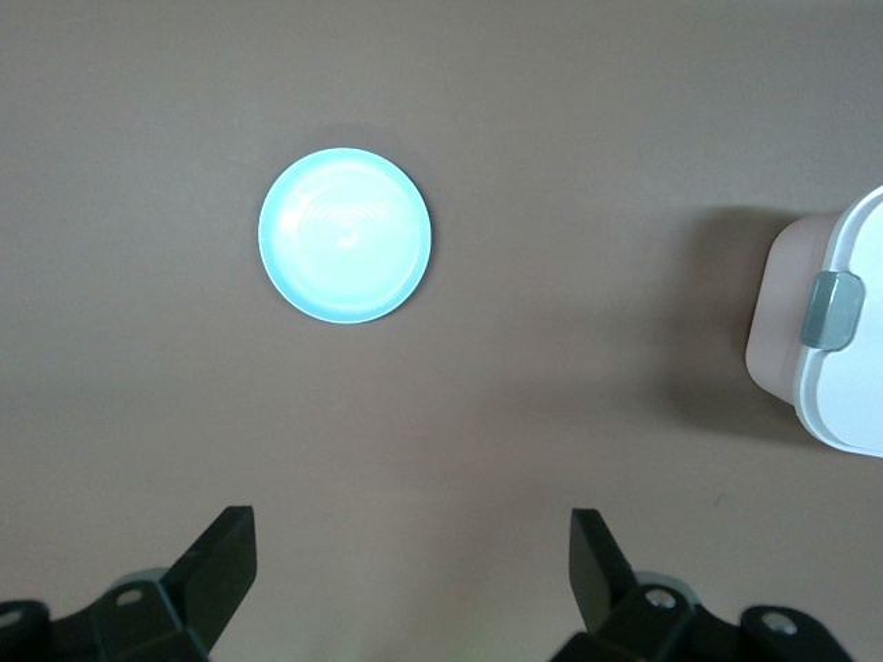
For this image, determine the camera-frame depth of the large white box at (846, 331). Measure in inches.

That's 17.4in.

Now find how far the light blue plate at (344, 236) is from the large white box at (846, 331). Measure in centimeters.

I'd say 47.8cm.

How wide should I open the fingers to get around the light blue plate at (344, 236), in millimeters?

I'd say 188mm.

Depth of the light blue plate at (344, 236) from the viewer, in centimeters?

I'd say 58.2cm.

